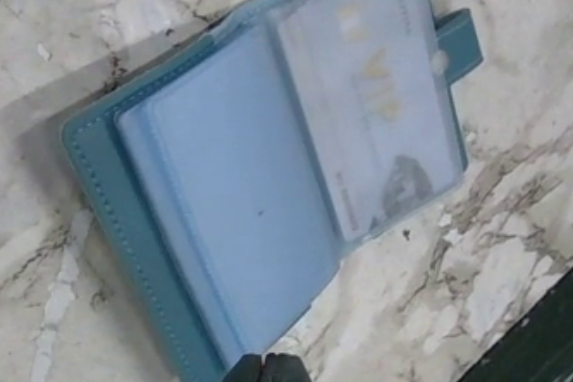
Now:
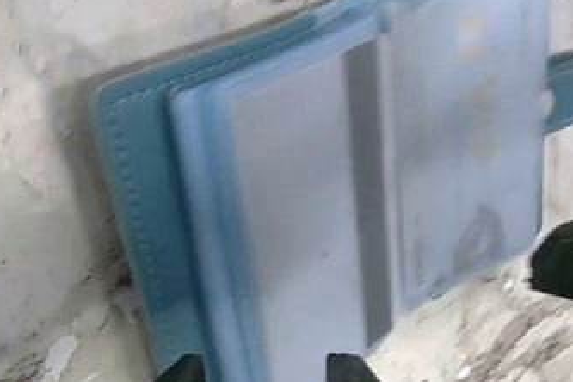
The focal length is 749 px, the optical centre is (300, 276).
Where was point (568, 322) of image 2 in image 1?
[545, 167]
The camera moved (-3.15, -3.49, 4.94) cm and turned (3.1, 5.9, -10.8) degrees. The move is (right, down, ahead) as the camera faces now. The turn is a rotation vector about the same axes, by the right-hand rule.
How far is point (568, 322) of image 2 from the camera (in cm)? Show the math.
In image 1: (545, 167)
Lens distortion: small
Without the rotation = (545, 167) rotated by (-3.1, -5.9, 10.8) degrees = (473, 249)
Parallax in x = 473 − 568 = -95 px
Pixels from centre = 473 − 300 = 173 px
Depth = (focal length × move right − pixels from centre × move ahead) / parallax = (749 × (-3.15) − 173 × 4.94) / (-95) = (-2359.35 − 854.62) / (-95) = -3213.97 / (-95) = 33.8 cm
